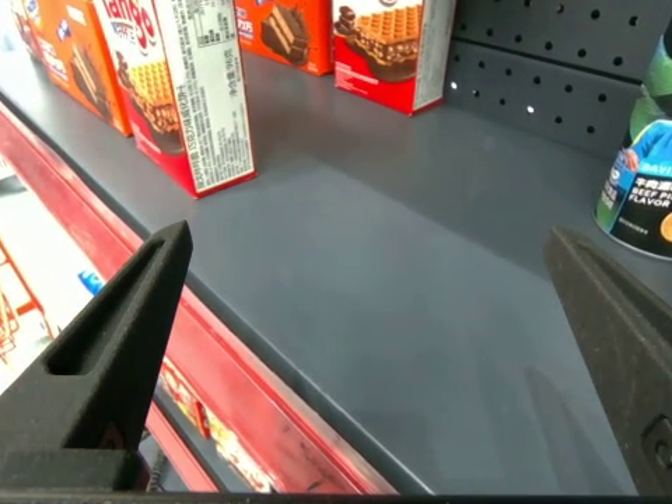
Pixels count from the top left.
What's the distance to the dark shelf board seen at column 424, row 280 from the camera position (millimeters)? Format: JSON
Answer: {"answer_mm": 252}
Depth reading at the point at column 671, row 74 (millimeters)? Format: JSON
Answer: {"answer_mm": 225}
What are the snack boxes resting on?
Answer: The snack boxes are resting on a dark grey shelf.
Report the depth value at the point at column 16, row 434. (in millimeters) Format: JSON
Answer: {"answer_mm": 65}
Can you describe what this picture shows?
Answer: Two black gripper fingers frame a mostly empty stretch of grey shelf, with red and orange snack boxes at the back and left and a can at the right.
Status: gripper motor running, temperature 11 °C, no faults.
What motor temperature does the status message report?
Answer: 11 °C
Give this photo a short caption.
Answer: Robot gripper reaching over a store shelf
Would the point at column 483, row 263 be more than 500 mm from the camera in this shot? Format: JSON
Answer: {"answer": false}
